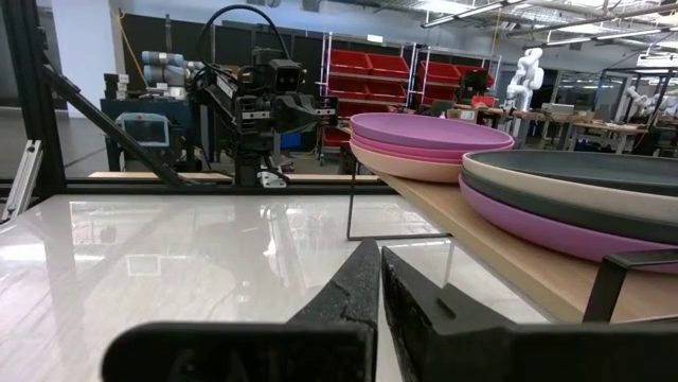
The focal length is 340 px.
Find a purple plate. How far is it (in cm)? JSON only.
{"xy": [467, 133], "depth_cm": 43.7}
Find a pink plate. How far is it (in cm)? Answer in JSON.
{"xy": [429, 171], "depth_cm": 33.0}
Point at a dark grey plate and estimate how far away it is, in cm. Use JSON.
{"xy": [646, 229], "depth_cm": 16.1}
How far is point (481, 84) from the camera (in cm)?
389.3
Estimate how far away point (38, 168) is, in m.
0.589
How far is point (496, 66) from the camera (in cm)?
468.8
